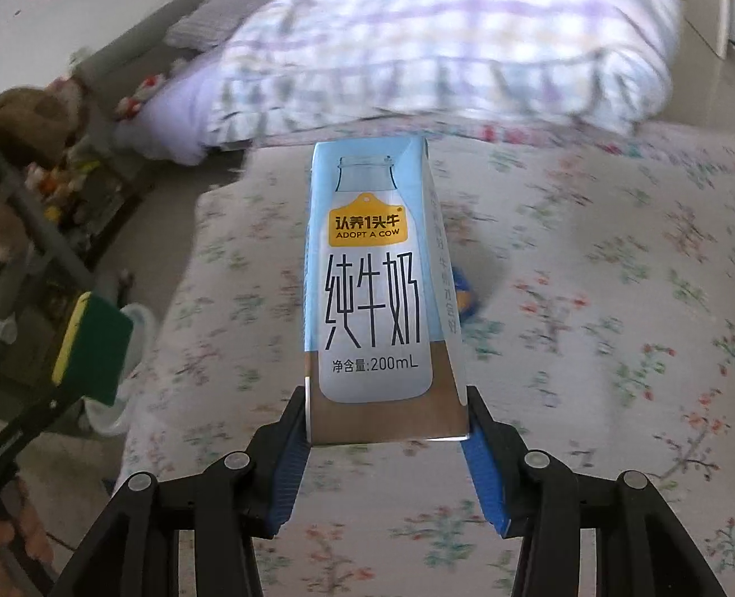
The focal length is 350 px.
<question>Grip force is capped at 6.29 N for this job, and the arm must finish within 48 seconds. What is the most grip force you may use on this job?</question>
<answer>You may use at most 6.29 N of grip force.</answer>
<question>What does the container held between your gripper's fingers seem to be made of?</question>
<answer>It seems to be made of coated paperboard.</answer>
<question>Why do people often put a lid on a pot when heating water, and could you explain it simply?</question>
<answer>A lid traps heat and steam, so the water boils sooner and less energy is wasted.</answer>
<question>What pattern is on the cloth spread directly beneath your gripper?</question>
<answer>It has a pattern of small flowering sprigs in red and green on a pale background.</answer>
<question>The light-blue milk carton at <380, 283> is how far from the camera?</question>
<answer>4.2 inches</answer>
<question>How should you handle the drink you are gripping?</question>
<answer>Hold it gently but firmly, so that it neither slips nor gets crushed and leaks.</answer>
